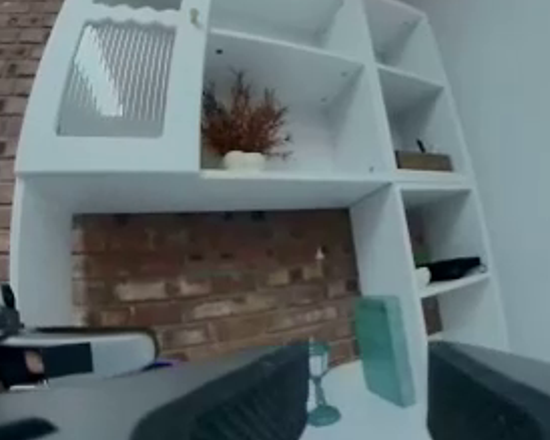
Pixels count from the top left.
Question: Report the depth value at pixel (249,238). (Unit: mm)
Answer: 834mm

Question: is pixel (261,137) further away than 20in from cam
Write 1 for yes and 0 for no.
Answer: 1

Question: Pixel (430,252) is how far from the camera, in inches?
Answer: 33.9in

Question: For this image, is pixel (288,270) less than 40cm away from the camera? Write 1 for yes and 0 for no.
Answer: 0

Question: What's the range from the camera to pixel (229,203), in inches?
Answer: 27.5in

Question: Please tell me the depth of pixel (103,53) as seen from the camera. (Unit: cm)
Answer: 50.6cm

